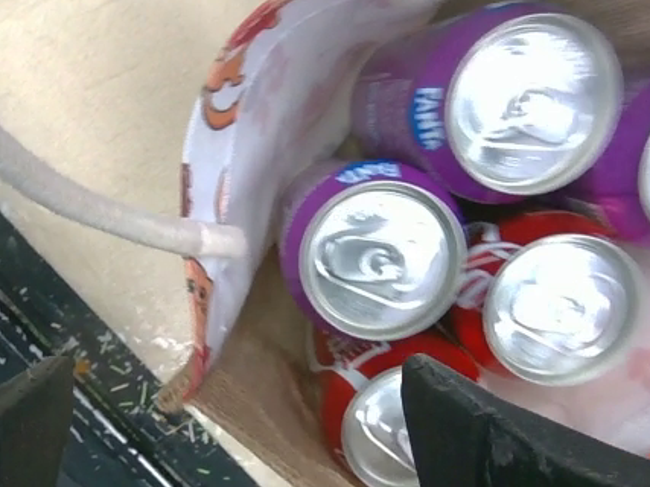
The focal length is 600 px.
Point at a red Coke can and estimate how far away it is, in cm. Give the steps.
Location: (544, 314)
Opposite edges: (529, 380), (567, 212)
Span in pixels = √((567 − 529)² + (380 − 212)²) = 172 px
True span ≈ 6.0 cm
Depth = focal length × true span / span in pixels = 600 × 6.0 / 172 = 20.9 cm
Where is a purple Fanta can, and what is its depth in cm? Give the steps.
Location: (500, 98)
Opposite edges: (457, 17), (522, 197)
Span in pixels = √((522 − 457)² + (197 − 17)²) = 191 px
True span ≈ 6.2 cm
Depth = focal length × true span / span in pixels = 600 × 6.2 / 191 = 19.5 cm
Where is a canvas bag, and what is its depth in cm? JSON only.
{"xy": [270, 111], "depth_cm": 22.3}
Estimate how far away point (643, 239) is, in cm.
20.7
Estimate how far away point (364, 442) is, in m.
0.22
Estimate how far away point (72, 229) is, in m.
0.32
